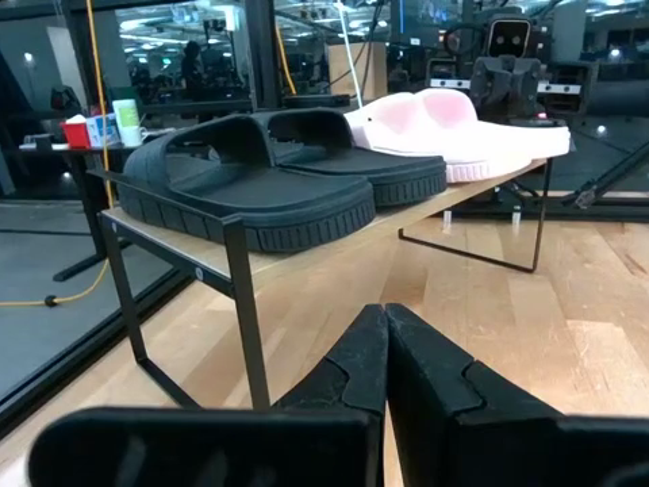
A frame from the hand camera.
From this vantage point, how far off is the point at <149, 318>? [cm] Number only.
48.3
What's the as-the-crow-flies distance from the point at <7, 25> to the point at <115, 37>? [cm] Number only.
100.3
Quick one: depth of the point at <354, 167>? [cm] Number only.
31.4
